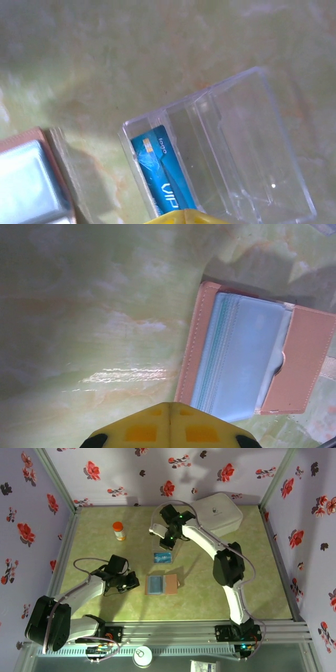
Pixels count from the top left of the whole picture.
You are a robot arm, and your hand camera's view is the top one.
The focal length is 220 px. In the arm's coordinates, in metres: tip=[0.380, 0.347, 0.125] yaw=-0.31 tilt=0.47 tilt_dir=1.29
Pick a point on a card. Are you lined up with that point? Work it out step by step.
Card: pixel (162, 171)
Spot straight below the gripper: (185, 186)
Offset right in the picture ≈ -0.017 m
Offset up in the picture ≈ 0.011 m
Picture right, in the arm's axes = (cos(yaw), sin(yaw)) = (cos(-0.31), sin(-0.31)) = (0.952, -0.305)
Picture up, in the arm's axes = (-sin(yaw), cos(yaw)) = (0.305, 0.952)
Move = offset right × picture right + offset up × picture up = -0.017 × (0.952, -0.305) + 0.011 × (0.305, 0.952) = (-0.013, 0.016) m
Goal = tip + move = (0.380, 0.347) + (-0.013, 0.016) = (0.367, 0.363) m
Length of the move = √((-0.013)² + 0.016²) = 0.021 m
Lined up (within 0.02 m)? 0.021 ≥ 0.02, so no
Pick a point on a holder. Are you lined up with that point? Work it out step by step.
Holder: pixel (28, 190)
Spot straight below the gripper: (185, 186)
Offset right in the picture ≈ -0.140 m
Offset up in the picture ≈ -0.006 m
Picture right, in the arm's axes = (cos(yaw), sin(yaw)) = (cos(-0.31), sin(-0.31)) = (0.952, -0.305)
Picture up, in the arm's axes = (-sin(yaw), cos(yaw)) = (0.305, 0.952)
Move = offset right × picture right + offset up × picture up = -0.140 × (0.952, -0.305) + (-0.006) × (0.305, 0.952) = (-0.135, 0.037) m
Goal = tip + move = (0.380, 0.347) + (-0.135, 0.037) = (0.245, 0.384) m
Length of the move = √((-0.135)² + 0.037²) = 0.140 m
Lined up (within 0.02 m)? 0.140 ≥ 0.02, so no
